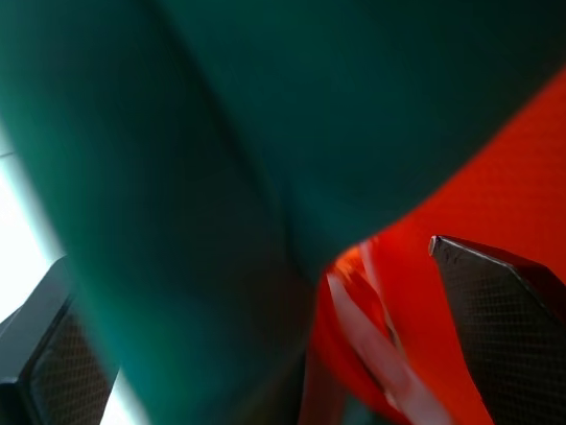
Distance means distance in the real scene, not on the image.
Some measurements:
Find the distance between the spot at (42, 397) and the spot at (471, 263).
Answer: 83 mm
distance from camera to the spot at (462, 287)?
Answer: 95 mm
Of the spot at (42, 397) and the spot at (456, 245), which has the smaller depth?
Answer: the spot at (42, 397)
Say how far the spot at (456, 245) is from the spot at (504, 344).
Answer: 24 mm
Estimate the true distance between the spot at (36, 305) and the spot at (512, 374).
Answer: 85 mm
What's the depth of the spot at (512, 374) in this frame?
Answer: 77 mm
